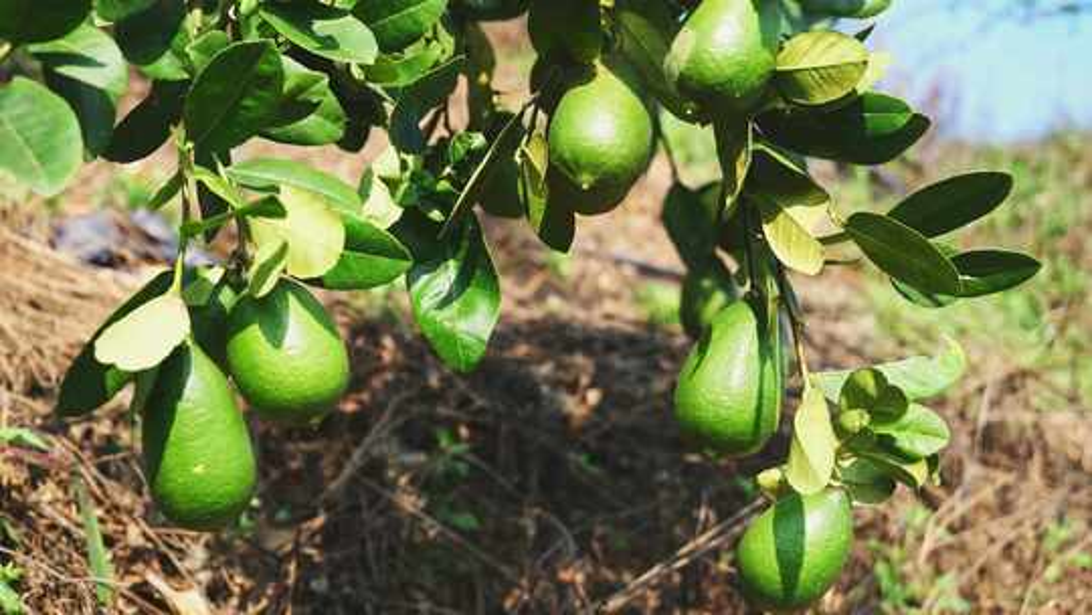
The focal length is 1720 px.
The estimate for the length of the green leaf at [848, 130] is 3.4 in.
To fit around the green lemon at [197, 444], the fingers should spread 2.0 in.
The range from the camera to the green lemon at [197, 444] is 32.8 in.
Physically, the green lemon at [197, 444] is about 3.5 in in length.
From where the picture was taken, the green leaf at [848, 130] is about 36.1 in away.
